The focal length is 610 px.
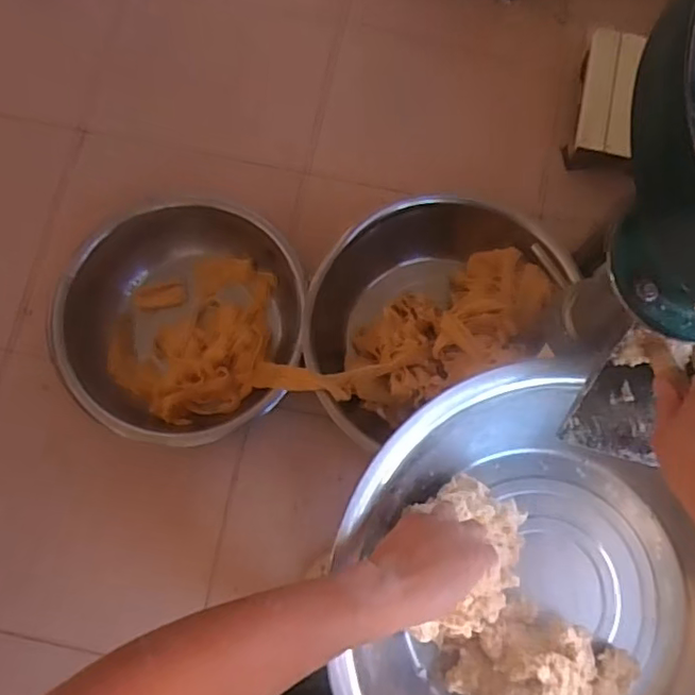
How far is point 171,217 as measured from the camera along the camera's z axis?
135.4 cm

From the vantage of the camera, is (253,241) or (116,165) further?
(116,165)

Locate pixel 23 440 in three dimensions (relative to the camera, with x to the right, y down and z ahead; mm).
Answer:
(-753, 216, 1427)

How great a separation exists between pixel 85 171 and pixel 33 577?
0.990m

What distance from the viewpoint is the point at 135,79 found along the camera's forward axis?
166.0 cm

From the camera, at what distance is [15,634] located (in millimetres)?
1372

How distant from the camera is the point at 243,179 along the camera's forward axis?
5.165 ft

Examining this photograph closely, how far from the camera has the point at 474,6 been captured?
1.683m

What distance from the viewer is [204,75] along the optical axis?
1.663 m

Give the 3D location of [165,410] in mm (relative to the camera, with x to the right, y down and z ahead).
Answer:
(-406, 141, 1367)

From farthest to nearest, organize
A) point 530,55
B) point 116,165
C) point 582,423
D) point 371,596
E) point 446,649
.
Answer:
point 530,55 → point 116,165 → point 446,649 → point 582,423 → point 371,596

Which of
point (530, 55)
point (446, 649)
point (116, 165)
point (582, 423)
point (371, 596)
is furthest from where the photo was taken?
point (530, 55)

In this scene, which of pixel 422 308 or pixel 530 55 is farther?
pixel 530 55

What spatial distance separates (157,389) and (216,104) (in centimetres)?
78.1

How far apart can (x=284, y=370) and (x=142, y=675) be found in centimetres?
95.6

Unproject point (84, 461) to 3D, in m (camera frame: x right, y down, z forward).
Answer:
(-0.641, 0.278, 1.494)

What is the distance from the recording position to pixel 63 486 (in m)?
1.470

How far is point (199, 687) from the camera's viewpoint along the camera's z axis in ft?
1.227

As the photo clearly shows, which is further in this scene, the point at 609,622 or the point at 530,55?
the point at 530,55

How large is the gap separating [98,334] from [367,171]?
2.806 feet

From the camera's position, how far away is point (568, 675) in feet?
1.926

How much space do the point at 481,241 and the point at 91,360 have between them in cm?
99.2

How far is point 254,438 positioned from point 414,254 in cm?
60.1
